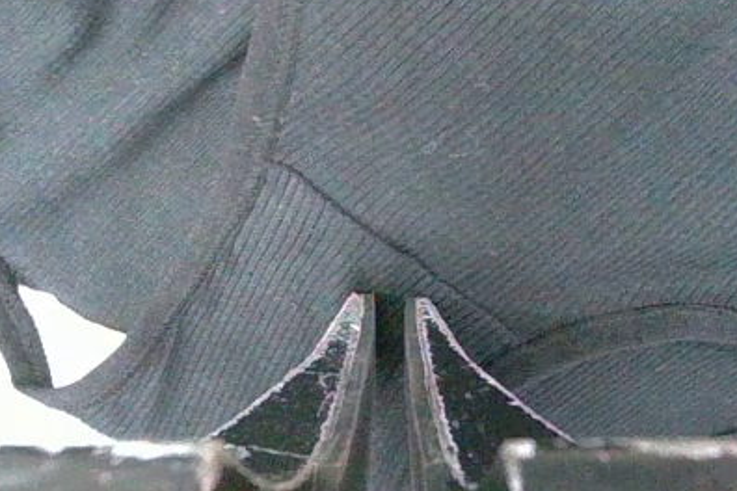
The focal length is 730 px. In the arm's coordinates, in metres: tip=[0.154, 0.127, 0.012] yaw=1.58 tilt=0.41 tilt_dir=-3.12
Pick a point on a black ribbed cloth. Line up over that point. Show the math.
Black ribbed cloth: pixel (589, 10)
Where the gripper would land: (389, 315)
Gap right in the picture ≈ 0.034 m
Gap up in the picture ≈ 0.062 m
Picture right, in the arm's axes = (cos(yaw), sin(yaw)) = (cos(1.58), sin(1.58)) = (-0.009, 1.000)
Picture up, in the arm's axes = (-sin(yaw), cos(yaw)) = (-1.000, -0.009)
Move = gap right · picture right + gap up · picture up = 0.034 · (-0.009, 1.000) + 0.062 · (-1.000, -0.009) = (-0.062, 0.033) m
Goal = tip + move = (0.154, 0.127) + (-0.062, 0.033) = (0.092, 0.160) m
Distance to move = √((-0.062)² + 0.033²) = 0.070 m
Lined up before the move (within 0.02 m)? 0.070 ≥ 0.02, so no
